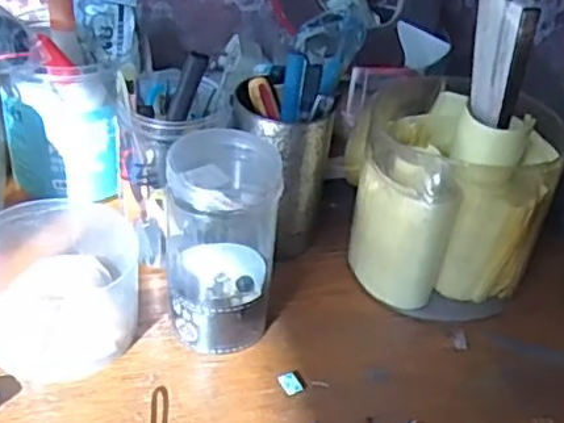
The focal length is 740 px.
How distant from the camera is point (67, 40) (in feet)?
1.810

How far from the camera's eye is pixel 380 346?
46.8 centimetres

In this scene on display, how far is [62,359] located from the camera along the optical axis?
0.429 m

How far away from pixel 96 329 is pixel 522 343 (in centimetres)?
26.9

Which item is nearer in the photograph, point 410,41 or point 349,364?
point 349,364

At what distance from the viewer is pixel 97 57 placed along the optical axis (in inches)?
21.66

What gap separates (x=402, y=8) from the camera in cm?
58.1

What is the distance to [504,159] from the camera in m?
0.458

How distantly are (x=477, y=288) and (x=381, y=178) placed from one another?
10.6cm

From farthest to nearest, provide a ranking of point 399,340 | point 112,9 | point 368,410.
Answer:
point 112,9 → point 399,340 → point 368,410

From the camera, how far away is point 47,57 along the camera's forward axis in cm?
48.4

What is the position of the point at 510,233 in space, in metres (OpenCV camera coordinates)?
(0.145, 0.014, 0.474)

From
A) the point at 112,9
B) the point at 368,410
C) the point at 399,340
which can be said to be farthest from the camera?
the point at 112,9

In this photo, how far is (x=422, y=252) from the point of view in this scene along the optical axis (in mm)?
482

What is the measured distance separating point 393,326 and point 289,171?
0.398 feet

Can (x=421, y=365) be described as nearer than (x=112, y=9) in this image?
Yes

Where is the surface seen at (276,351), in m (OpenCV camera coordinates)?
(-0.003, 0.087, 0.460)

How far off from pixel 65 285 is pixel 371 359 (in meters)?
0.191

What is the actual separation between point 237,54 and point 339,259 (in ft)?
0.583

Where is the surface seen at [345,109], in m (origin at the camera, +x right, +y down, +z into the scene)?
(0.048, -0.077, 0.562)

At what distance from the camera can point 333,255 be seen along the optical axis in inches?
21.64

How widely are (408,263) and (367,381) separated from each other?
0.277 ft

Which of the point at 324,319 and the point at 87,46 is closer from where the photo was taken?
the point at 324,319
